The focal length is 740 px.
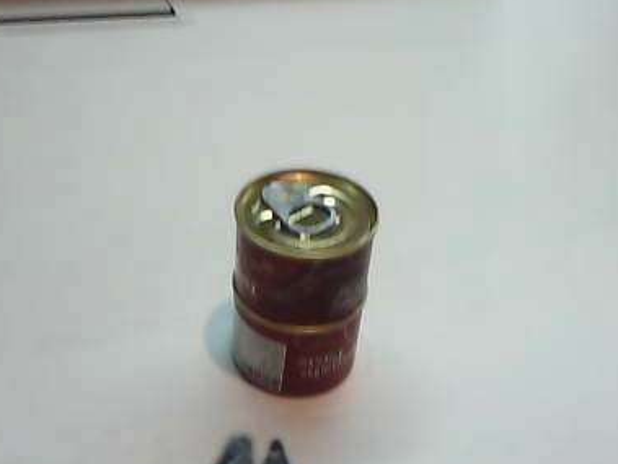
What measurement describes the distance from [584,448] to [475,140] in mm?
237

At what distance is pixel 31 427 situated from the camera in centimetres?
28.0

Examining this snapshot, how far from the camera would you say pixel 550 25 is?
0.667m

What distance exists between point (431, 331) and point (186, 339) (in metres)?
0.108

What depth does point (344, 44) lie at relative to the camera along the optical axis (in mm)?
587

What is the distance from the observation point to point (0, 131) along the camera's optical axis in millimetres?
438

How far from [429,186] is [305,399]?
0.177m

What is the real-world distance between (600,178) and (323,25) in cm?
27.6

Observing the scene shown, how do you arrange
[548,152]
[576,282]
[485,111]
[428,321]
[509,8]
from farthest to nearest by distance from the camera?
[509,8] > [485,111] > [548,152] > [576,282] > [428,321]

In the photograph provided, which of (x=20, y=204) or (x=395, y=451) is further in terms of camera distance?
(x=20, y=204)

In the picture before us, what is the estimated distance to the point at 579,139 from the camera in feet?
1.617

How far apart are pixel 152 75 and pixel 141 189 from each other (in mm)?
140

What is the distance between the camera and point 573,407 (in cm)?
30.8

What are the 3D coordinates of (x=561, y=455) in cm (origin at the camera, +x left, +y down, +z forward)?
(-9.6, 8.5, 28.9)

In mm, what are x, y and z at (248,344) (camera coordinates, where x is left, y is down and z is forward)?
(23, 43, 291)

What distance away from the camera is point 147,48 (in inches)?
21.53

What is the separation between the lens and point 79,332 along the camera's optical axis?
31.8cm

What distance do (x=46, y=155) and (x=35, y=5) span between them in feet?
0.754

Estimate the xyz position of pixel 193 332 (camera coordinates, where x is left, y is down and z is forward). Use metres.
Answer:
(0.049, 0.043, 0.323)

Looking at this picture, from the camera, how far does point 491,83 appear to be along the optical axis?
55.4 centimetres

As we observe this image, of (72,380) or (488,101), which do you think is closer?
(72,380)

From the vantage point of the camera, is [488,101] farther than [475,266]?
Yes

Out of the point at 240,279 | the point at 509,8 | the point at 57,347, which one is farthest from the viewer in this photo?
the point at 509,8
